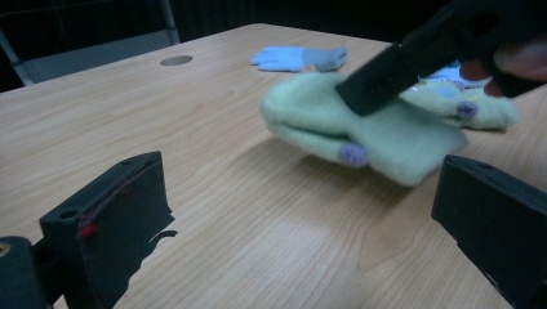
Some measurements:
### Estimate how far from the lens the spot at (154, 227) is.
That's 79 mm.

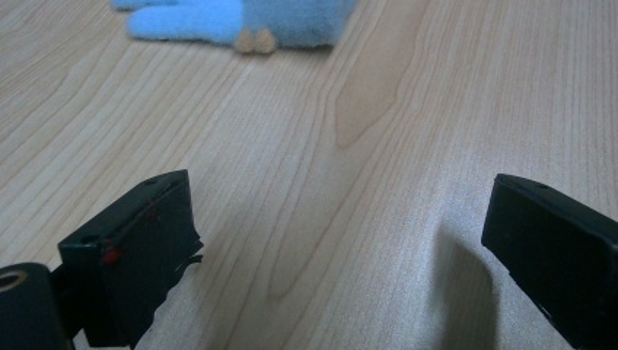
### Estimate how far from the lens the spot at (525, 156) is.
That's 117 mm.

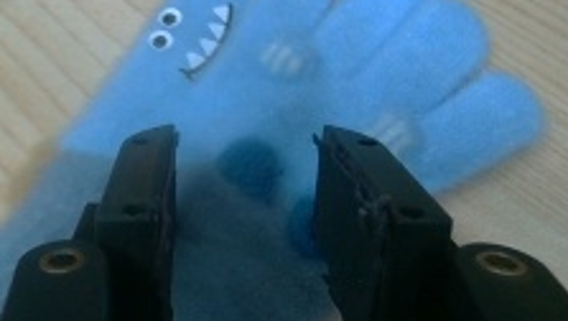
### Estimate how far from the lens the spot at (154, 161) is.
That's 85 mm.

